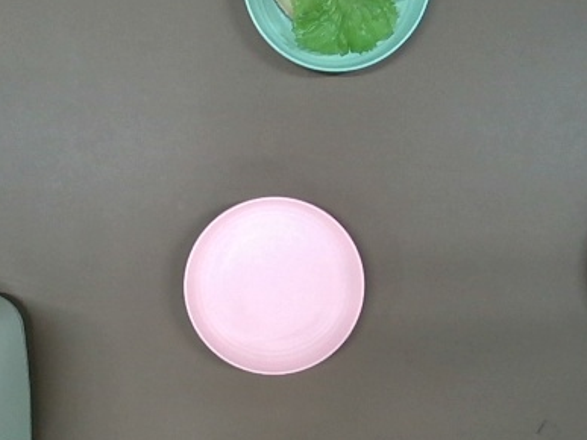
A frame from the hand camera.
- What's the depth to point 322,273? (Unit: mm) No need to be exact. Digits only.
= 668
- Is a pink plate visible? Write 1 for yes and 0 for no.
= 1
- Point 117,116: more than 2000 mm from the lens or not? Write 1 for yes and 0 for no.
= 0
